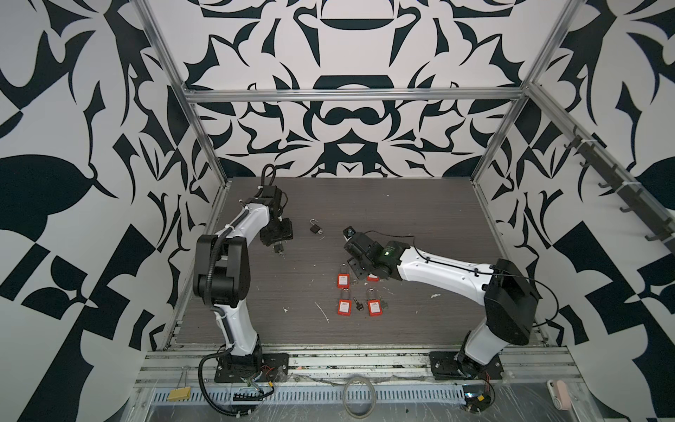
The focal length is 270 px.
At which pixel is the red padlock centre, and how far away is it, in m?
(375, 308), 0.847 m
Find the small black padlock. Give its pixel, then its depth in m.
(315, 228), 1.065 m
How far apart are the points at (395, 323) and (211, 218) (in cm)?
86.9
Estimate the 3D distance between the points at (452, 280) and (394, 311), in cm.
40.9
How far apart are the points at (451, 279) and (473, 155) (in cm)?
86.6
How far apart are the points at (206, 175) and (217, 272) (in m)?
0.764
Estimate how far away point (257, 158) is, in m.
1.208
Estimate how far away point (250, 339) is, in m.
0.644
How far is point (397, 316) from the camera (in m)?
0.856
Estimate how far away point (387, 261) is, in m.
0.595
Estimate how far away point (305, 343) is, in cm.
80.0
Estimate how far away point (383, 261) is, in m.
0.599
